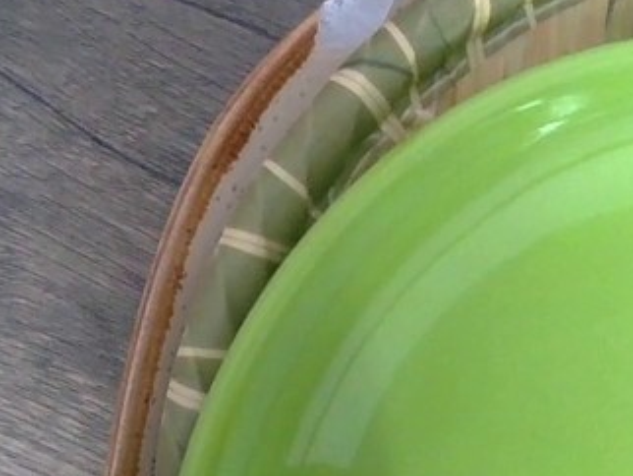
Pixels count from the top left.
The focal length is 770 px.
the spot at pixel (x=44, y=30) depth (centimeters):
14.3
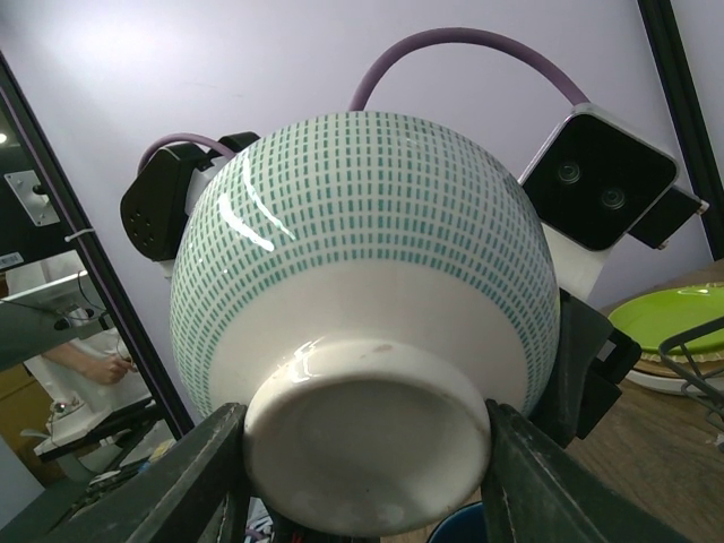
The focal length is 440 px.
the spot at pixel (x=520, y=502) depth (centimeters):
7.5
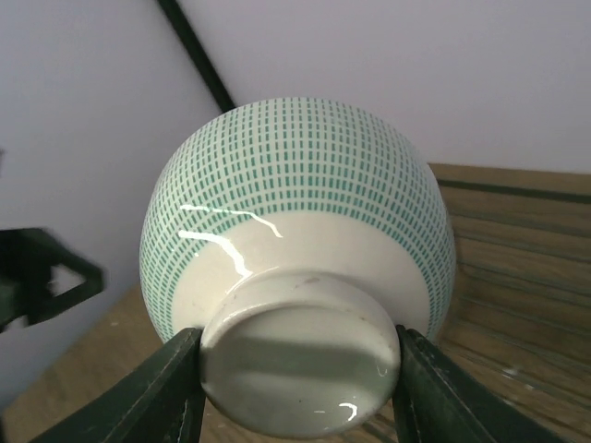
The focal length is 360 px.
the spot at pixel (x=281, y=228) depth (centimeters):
8.3
